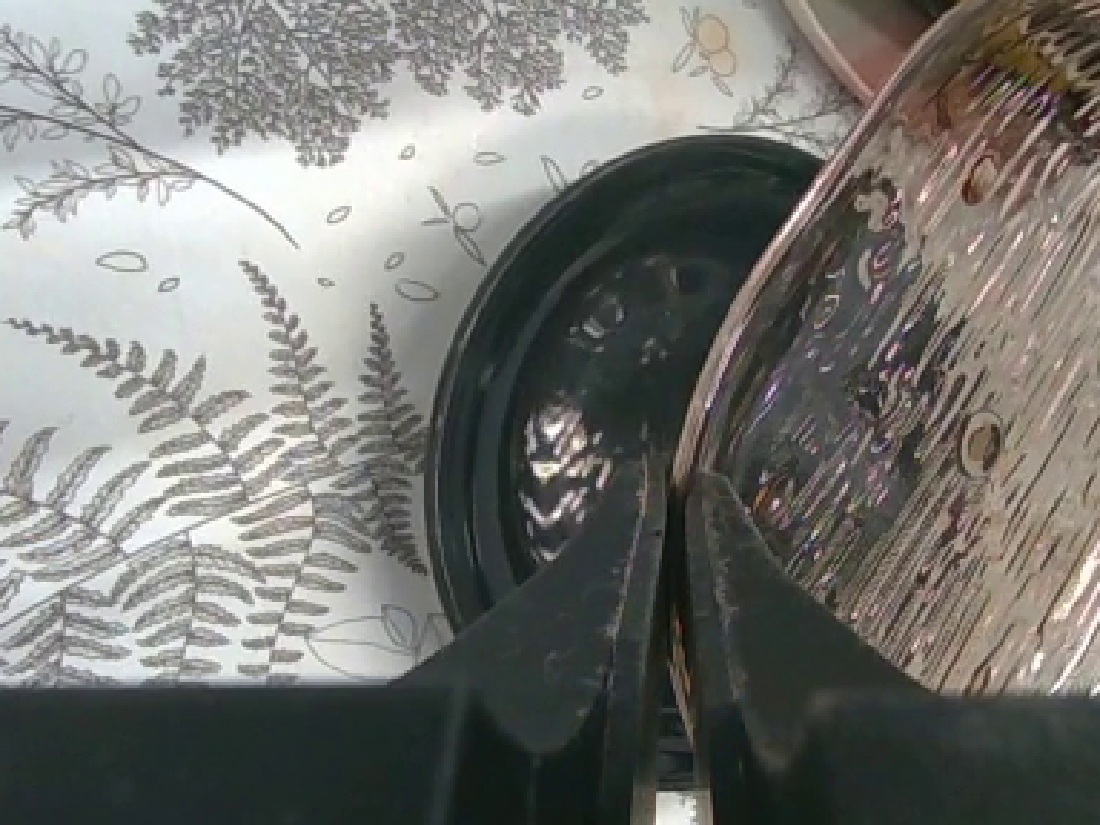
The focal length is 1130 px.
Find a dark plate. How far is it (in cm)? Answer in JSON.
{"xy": [588, 327], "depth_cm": 23.8}
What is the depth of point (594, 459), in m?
0.243
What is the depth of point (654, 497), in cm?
13.5
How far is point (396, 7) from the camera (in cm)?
24.6
